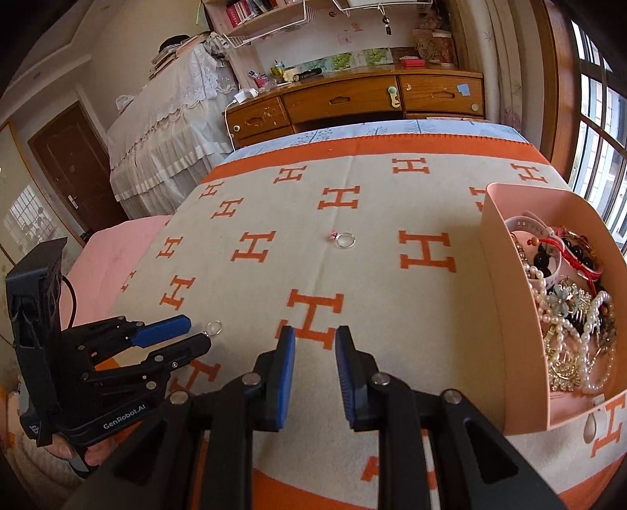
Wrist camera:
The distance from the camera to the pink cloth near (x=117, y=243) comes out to 824 millimeters.
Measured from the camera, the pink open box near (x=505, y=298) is 118 millimeters away.
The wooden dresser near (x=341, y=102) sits 791 millimeters from the camera.
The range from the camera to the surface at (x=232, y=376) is 162 millimeters.
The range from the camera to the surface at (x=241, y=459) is 44 millimeters.
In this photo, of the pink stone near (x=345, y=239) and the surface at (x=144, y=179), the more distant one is the surface at (x=144, y=179).
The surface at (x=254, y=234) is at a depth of 265 millimeters.
